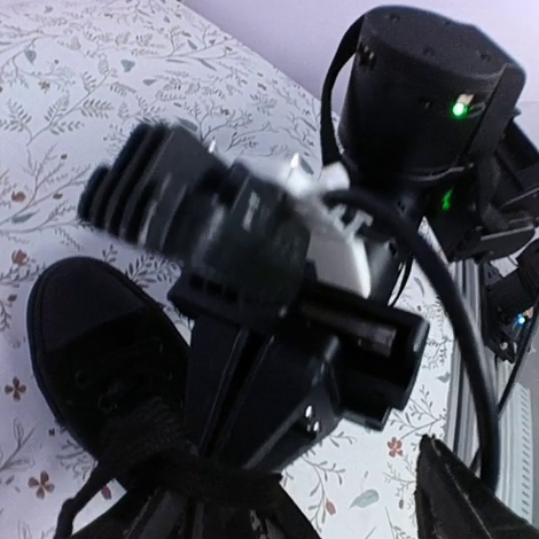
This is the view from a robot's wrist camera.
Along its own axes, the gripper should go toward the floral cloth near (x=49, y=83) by 25.6cm left and 11.6cm up.
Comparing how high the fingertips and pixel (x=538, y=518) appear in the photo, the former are higher.
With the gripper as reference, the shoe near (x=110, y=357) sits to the left.
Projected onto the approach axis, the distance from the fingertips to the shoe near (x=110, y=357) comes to 7.2cm.
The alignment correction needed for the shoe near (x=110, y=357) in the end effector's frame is 9.7cm left and 2.9cm down.
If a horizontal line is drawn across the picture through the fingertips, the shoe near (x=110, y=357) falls above it.
